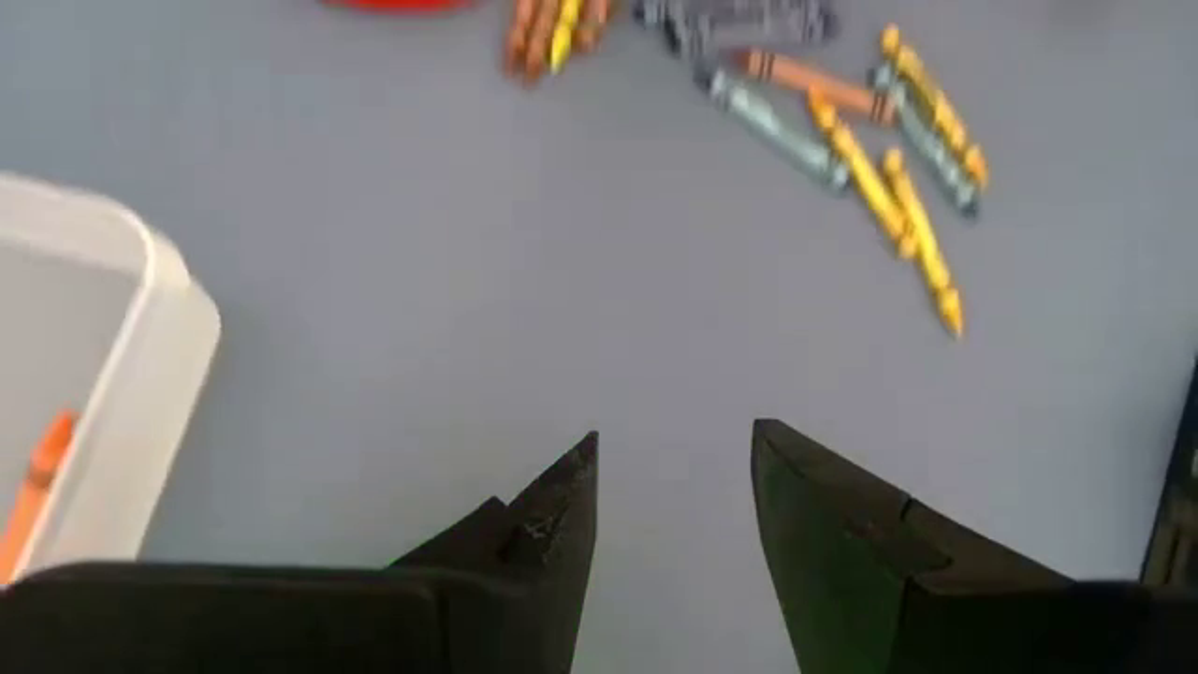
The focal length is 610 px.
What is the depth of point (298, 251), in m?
0.238
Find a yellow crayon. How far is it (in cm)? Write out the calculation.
Position in the image: (875, 195)
Endpoints: (810, 91), (912, 251)
Size in the image = √((912 - 810)² + (251 - 91)²) = 190 px
Physical size ≈ 9.1 cm
Depth = focal length × physical size / size in the image = 610 × 9.1 / 190 = 29.2 cm
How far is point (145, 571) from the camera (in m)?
0.036
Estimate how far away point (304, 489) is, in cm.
22.4
